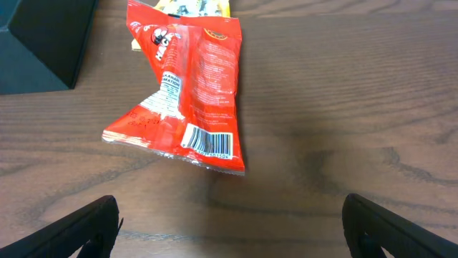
Your fingertips get to the container near x=43, y=43 if you move the hand 6.6 inches left, 2.1 inches up and 5.8 inches forward.
For the jaws to point directly at the red bag near x=187, y=85, the camera frame direction is up.
The side-to-side move that centers the gripper on the red bag near x=187, y=85 is 1.2 inches left.
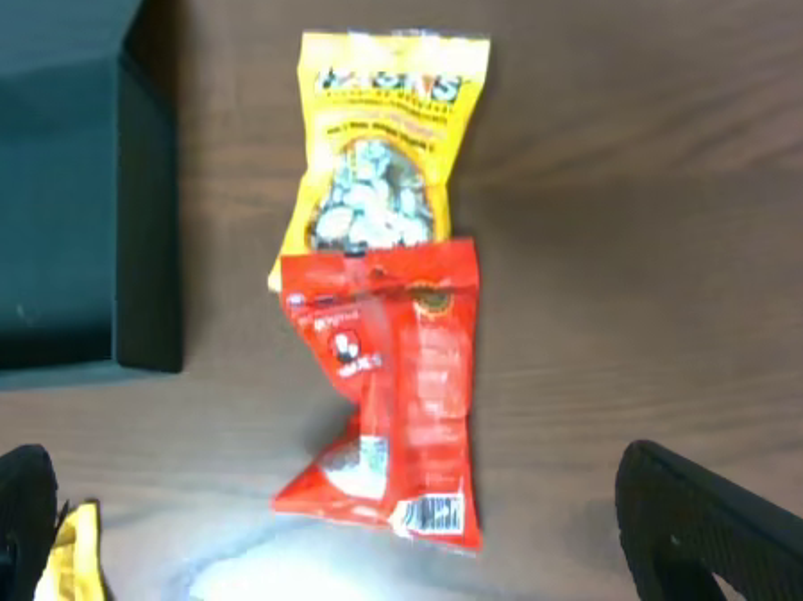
The side-to-side move that centers the gripper on the red packet near x=396, y=396 is 1.3 inches right.
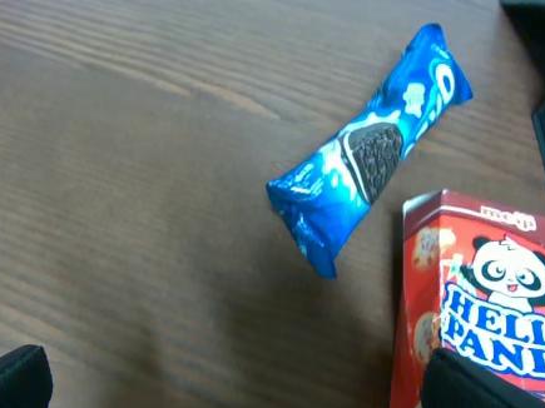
The side-to-side move that centers the gripper on the red box near x=494, y=314 is 4.0 inches right.
